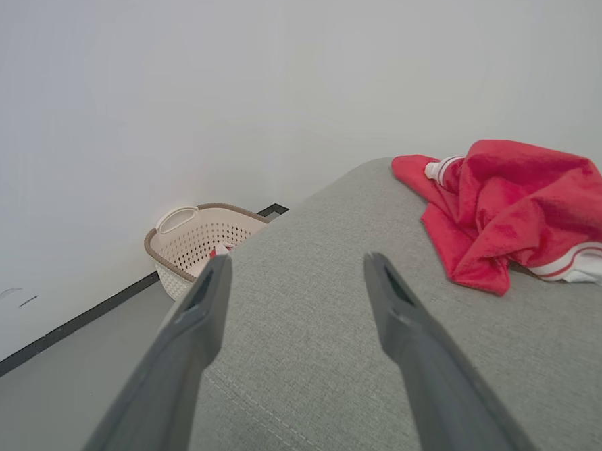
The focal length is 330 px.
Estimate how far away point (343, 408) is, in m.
0.214
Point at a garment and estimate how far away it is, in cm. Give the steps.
Location: (521, 200)
Edges: (536, 275), (555, 151)
Size in pixels = √((555 − 536)² + (275 − 151)²) = 125 px
True size ≈ 11.4 cm
Depth = focal length × true size ÷ size in pixels = 330 × 11.4 ÷ 125 = 30.1 cm
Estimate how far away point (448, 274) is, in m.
0.292
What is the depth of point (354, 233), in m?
0.350
